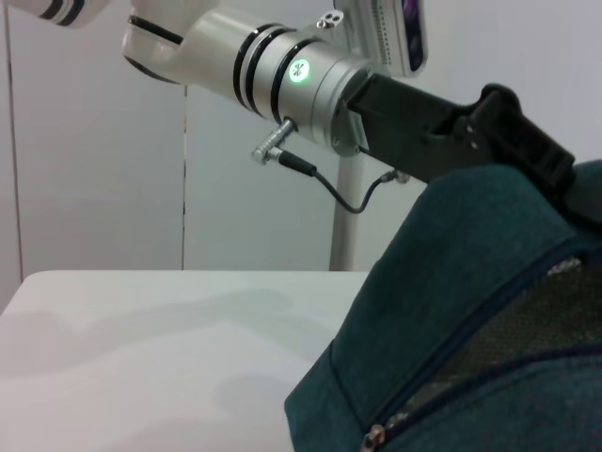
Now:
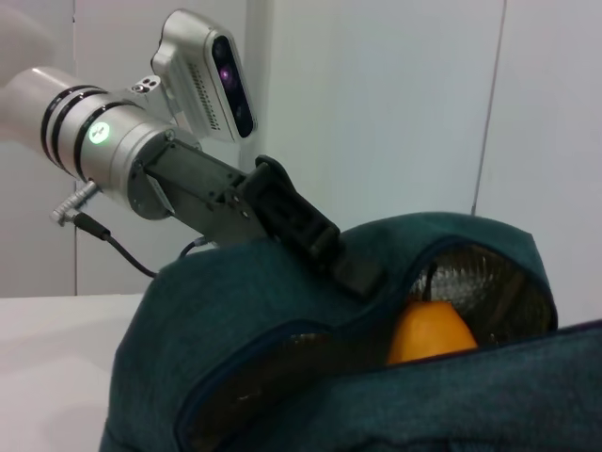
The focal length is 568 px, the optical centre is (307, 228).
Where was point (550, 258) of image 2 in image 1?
out of view
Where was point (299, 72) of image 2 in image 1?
hidden
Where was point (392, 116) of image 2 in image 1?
[528, 84]
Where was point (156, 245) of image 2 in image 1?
[259, 222]
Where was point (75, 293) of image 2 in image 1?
[182, 268]
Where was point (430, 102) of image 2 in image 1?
[576, 66]
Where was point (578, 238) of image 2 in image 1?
out of view
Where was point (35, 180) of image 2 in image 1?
[149, 157]
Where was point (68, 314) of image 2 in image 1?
[199, 280]
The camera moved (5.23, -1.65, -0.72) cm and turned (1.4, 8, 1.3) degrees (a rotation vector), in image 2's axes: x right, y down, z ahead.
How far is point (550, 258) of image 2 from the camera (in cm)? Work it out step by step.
In image 1: out of view, so can't triangulate
Estimated depth ≈ 50.5 cm
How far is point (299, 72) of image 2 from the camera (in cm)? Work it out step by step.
In image 1: hidden, so can't triangulate
Estimated depth ≈ 100.5 cm
